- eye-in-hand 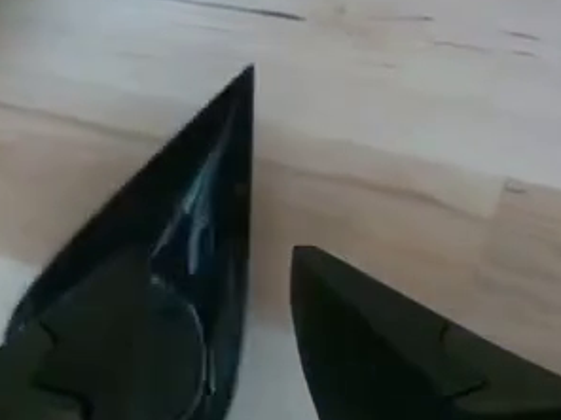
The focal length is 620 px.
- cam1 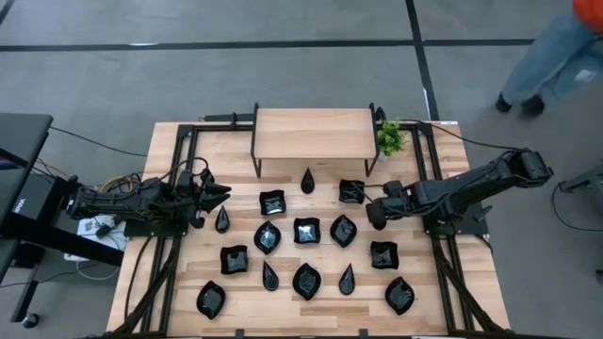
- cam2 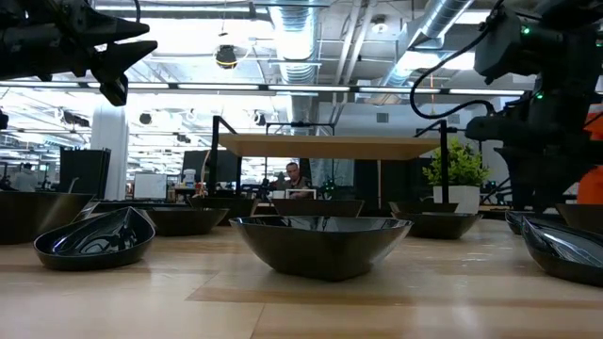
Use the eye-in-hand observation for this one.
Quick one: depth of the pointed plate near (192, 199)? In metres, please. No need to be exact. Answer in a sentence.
The camera is 0.12 meters from the pointed plate near (192, 199).
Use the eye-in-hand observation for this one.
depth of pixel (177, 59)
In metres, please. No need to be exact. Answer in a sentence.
Pixel (177, 59) sits about 0.13 meters away.
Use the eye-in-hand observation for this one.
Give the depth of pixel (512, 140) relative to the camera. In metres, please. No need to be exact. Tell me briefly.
Looks like 0.13 meters.
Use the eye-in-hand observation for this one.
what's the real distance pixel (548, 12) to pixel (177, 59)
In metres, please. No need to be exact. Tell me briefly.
Estimated: 0.07 meters.
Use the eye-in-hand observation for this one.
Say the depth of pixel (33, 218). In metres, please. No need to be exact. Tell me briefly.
Looks like 0.13 meters.
